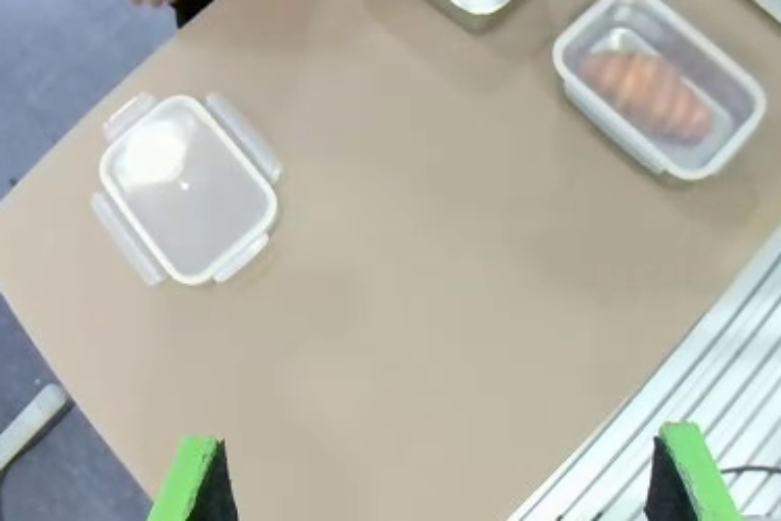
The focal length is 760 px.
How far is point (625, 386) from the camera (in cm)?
66.4
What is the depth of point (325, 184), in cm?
72.5
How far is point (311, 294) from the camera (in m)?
0.70
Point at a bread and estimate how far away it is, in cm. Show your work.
Pixel: (640, 84)
Endpoints: (604, 52), (703, 136)
Apparent size = sqrt((703 - 604)^2 + (136 - 52)^2) = 130 px
Actual size ≈ 13.0 cm
Depth = focal length * actual size / apparent size = 760 * 13.0 / 130 = 76.0 cm
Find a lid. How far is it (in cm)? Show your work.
Pixel: (186, 188)
Endpoints: (136, 234), (238, 148)
Apparent size = sqrt((238 - 136)^2 + (234 - 148)^2) = 133 px
Actual size ≈ 13.5 cm
Depth = focal length * actual size / apparent size = 760 * 13.5 / 133 = 77.1 cm
